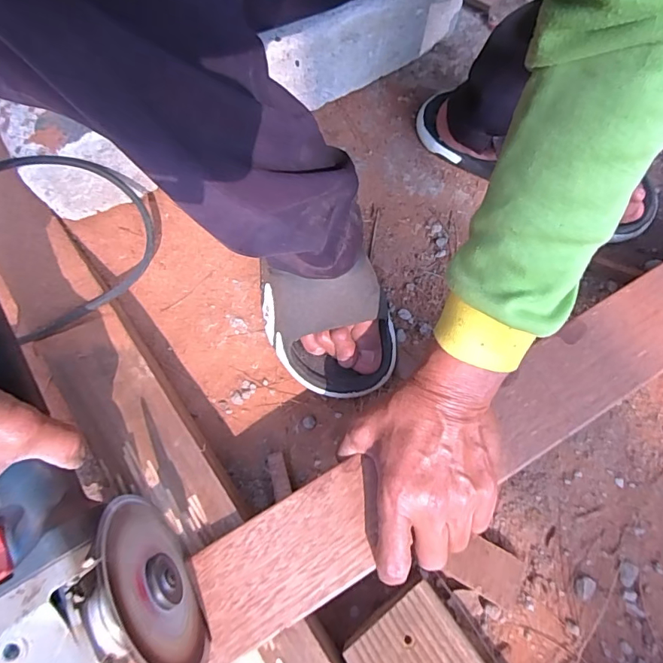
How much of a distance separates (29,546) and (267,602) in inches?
5.52

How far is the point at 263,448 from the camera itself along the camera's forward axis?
1.343 feet

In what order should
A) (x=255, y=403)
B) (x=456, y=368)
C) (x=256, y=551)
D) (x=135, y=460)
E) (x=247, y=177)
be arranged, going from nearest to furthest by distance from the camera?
(x=247, y=177) → (x=456, y=368) → (x=256, y=551) → (x=135, y=460) → (x=255, y=403)

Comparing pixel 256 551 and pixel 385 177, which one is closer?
pixel 256 551

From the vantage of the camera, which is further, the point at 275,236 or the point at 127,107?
the point at 275,236

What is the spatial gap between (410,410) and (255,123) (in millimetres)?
197

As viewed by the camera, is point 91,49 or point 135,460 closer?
point 91,49

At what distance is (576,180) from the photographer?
0.21m

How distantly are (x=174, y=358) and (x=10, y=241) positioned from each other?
7.38 inches

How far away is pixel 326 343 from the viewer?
399mm

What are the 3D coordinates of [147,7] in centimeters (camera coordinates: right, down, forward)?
(-6.8, -12.1, 16.1)

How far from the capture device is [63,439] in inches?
10.97

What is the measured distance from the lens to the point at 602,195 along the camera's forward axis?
0.700ft

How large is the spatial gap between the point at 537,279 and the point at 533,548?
0.747ft

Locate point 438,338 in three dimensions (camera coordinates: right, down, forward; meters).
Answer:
(0.068, 0.002, 0.291)

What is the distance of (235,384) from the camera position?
0.43m

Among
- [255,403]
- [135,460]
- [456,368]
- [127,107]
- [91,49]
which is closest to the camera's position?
[91,49]

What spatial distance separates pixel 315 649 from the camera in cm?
30.6

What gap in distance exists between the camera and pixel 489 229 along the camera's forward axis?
0.25 metres

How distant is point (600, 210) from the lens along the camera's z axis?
8.60 inches

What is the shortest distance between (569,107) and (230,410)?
0.34 metres

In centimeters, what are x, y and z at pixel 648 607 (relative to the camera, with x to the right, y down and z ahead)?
(22.3, 19.0, 33.9)

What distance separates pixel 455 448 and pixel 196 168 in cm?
22.4
